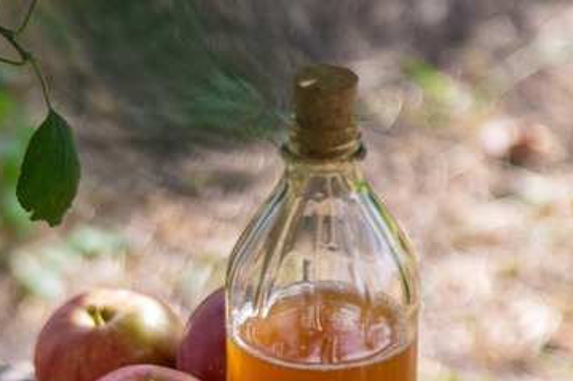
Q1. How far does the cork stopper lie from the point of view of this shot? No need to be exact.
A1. 86 centimetres

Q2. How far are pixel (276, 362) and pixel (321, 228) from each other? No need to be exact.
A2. 6 centimetres

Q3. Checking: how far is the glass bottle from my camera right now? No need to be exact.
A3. 91 centimetres

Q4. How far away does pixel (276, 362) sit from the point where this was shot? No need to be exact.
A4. 91 centimetres

